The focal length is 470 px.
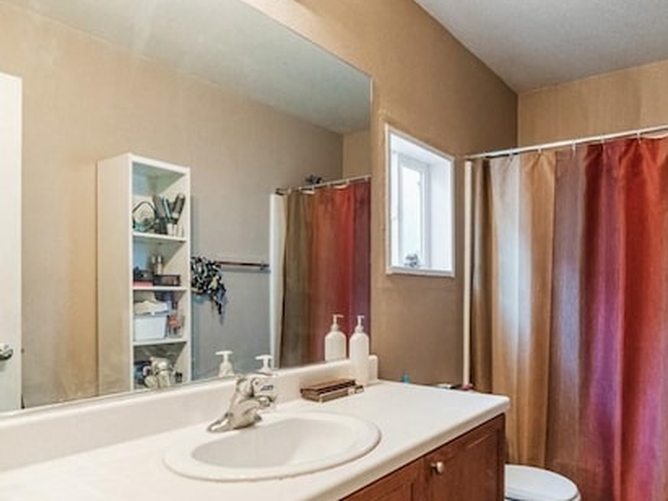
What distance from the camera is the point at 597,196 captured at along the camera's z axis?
1.97 meters

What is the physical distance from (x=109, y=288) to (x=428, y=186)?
1.51m

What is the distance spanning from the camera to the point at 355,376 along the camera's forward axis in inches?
65.1

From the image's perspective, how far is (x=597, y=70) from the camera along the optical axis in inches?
97.3

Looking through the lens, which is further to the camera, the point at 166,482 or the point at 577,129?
the point at 577,129

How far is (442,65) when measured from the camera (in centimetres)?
217

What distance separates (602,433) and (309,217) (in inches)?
62.0

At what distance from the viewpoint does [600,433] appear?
6.18ft

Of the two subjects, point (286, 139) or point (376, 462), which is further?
point (286, 139)

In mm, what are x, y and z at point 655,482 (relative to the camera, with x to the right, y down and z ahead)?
(1338, 963, 1730)

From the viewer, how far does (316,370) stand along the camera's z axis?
5.15ft

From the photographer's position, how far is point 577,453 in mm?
1932

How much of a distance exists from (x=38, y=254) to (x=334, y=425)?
0.79 metres

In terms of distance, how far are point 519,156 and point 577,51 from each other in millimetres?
650

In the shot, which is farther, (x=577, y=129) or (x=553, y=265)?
(x=577, y=129)

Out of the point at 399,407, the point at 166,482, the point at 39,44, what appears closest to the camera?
the point at 166,482

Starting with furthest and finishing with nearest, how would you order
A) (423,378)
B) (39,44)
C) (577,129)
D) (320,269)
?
(577,129)
(423,378)
(320,269)
(39,44)

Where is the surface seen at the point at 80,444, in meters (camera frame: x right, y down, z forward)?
(-0.54, 0.42, 1.04)

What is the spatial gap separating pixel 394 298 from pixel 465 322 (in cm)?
64

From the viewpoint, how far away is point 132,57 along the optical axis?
49.3 inches

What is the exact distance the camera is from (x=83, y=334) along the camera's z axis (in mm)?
1129

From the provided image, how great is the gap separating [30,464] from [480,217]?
199cm

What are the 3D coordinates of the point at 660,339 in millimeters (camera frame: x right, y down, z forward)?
(1347, 364, 1755)
